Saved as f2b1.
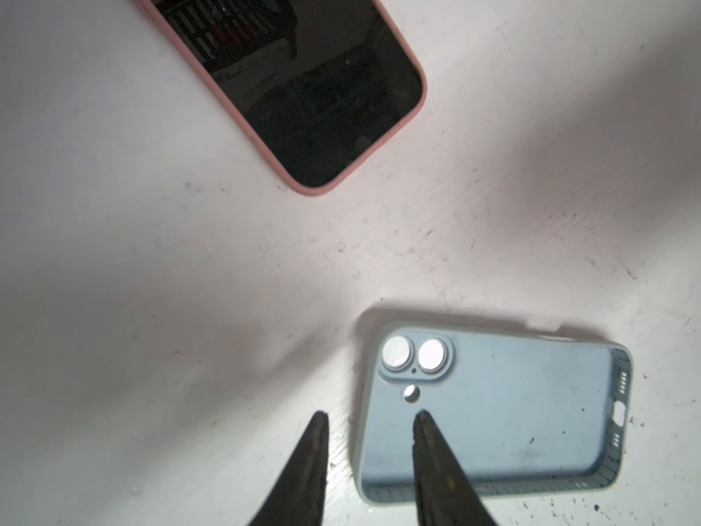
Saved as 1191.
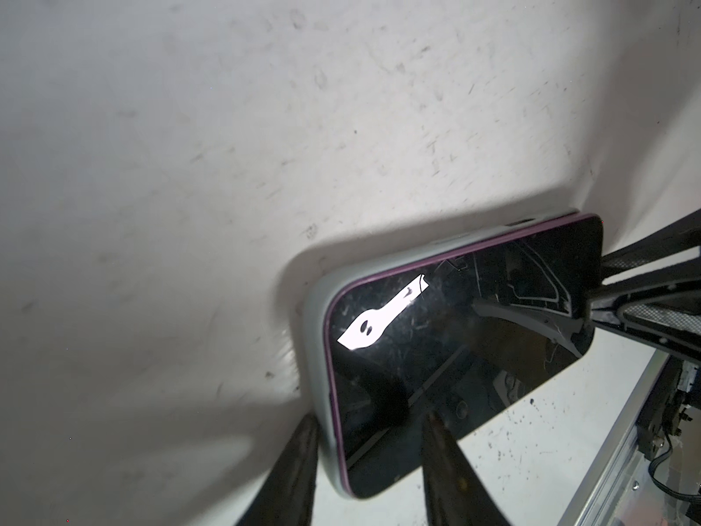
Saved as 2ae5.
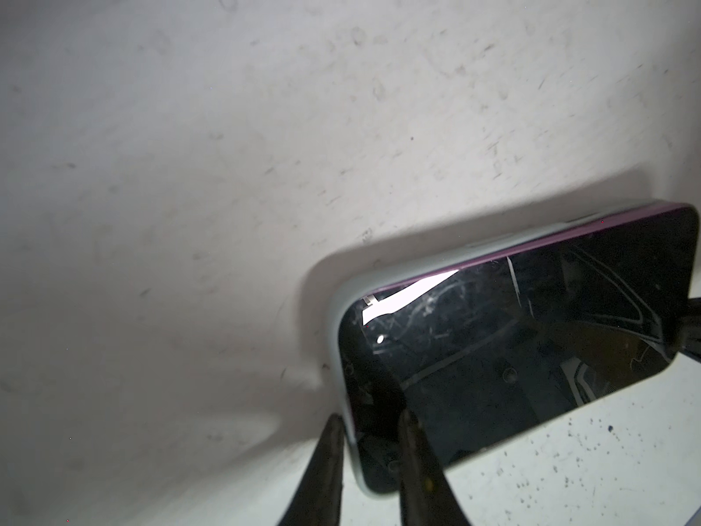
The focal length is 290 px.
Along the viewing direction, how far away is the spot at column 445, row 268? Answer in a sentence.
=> The distance between the lens and the spot at column 445, row 268 is 88 mm.
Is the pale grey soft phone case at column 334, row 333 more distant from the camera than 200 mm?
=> no
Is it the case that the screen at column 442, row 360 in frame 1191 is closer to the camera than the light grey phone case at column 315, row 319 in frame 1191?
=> no
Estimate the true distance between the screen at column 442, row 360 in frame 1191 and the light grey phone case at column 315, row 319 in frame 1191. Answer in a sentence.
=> The actual distance between the screen at column 442, row 360 in frame 1191 and the light grey phone case at column 315, row 319 in frame 1191 is close to 50 mm.
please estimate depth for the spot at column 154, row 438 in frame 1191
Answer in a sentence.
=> The photo places the spot at column 154, row 438 in frame 1191 at a depth of 78 mm.
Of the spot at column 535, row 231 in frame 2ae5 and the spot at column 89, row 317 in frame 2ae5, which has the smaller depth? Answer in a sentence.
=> When the spot at column 535, row 231 in frame 2ae5 and the spot at column 89, row 317 in frame 2ae5 are compared by distance to the camera, the closer is the spot at column 89, row 317 in frame 2ae5.
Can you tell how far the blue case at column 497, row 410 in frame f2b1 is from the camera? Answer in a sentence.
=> The photo places the blue case at column 497, row 410 in frame f2b1 at a depth of 146 mm.
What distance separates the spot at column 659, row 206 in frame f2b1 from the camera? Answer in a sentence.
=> The camera sees the spot at column 659, row 206 in frame f2b1 at a depth of 162 mm.
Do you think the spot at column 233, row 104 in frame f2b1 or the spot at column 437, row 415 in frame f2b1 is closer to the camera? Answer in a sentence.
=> In the depth comparison of the spot at column 233, row 104 in frame f2b1 and the spot at column 437, row 415 in frame f2b1, the closer one is the spot at column 233, row 104 in frame f2b1.
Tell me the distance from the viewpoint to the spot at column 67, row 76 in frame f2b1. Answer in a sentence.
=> The estimated depth of the spot at column 67, row 76 in frame f2b1 from the camera is 108 mm.
